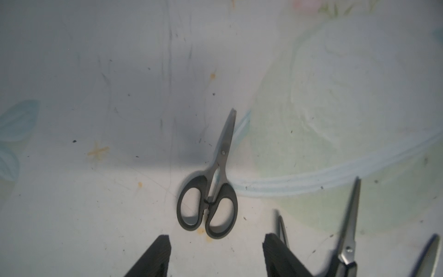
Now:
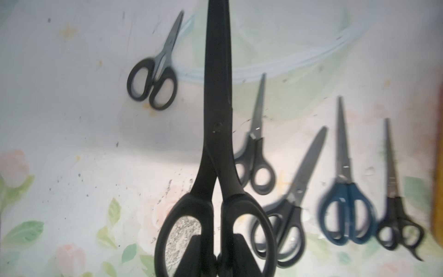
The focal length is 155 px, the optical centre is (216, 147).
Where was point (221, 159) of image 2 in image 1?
moved
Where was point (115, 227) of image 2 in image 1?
out of view
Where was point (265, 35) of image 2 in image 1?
[346, 126]
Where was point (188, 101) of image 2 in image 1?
[253, 220]
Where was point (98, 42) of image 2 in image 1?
[134, 161]
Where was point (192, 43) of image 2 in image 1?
[250, 148]
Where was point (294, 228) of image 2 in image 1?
out of view
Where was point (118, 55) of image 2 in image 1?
[160, 174]
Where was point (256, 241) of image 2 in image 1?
out of view
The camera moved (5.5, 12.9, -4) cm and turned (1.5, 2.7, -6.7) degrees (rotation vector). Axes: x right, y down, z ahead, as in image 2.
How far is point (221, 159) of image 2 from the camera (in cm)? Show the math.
In image 1: it moved, so can't triangulate
Depth: about 8.8 cm
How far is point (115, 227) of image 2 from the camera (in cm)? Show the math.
In image 1: out of view, so can't triangulate
Depth: about 19.6 cm
